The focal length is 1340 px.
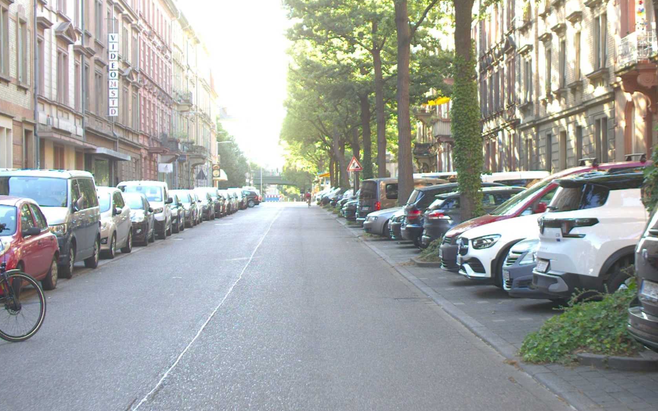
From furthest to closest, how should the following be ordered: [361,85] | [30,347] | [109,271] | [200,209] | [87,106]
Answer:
[361,85] → [87,106] → [200,209] → [109,271] → [30,347]

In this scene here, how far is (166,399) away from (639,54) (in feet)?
98.7

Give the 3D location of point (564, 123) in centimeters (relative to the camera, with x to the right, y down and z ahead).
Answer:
(954, -330, 5420)

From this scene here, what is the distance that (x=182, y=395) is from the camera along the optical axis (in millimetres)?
10028

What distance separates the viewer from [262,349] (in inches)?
516

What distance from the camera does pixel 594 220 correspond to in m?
13.5

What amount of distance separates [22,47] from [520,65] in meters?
28.1

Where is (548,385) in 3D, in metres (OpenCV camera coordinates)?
(1.72, 1.41, 10.53)

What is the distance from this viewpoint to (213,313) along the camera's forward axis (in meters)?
16.8

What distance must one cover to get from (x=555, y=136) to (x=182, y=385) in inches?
1869

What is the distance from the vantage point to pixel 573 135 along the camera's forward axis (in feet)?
174

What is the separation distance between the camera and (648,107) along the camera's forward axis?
40.1 m

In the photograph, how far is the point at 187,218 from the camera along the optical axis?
4670cm

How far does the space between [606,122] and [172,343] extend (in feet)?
114

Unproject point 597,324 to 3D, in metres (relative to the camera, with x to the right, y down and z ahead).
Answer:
(2.33, 1.03, 11.58)

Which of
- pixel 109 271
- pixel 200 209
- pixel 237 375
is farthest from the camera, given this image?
pixel 200 209

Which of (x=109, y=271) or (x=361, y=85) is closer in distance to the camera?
(x=109, y=271)

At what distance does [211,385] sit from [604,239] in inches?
191

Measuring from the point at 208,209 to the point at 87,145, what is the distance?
6040 millimetres

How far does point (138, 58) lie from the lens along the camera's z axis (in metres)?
76.0

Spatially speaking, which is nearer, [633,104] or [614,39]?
[633,104]

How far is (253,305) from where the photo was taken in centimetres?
1802

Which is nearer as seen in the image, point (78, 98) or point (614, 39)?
point (614, 39)
